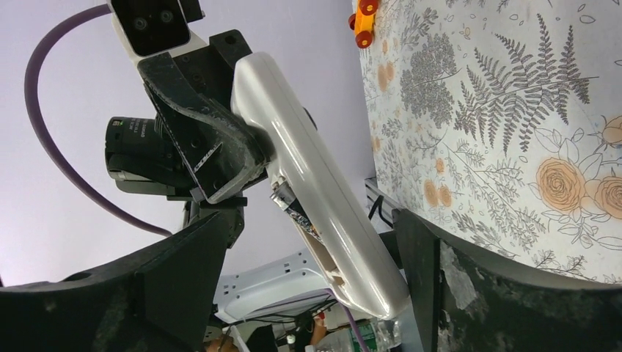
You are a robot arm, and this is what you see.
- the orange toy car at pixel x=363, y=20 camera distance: 51.1 centimetres
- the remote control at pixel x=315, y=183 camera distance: 13.2 centimetres
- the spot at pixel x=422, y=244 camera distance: 11.6 centimetres
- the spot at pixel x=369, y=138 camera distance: 78.2 centimetres
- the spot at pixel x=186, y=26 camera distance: 22.6 centimetres
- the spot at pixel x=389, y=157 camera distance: 58.5 centimetres
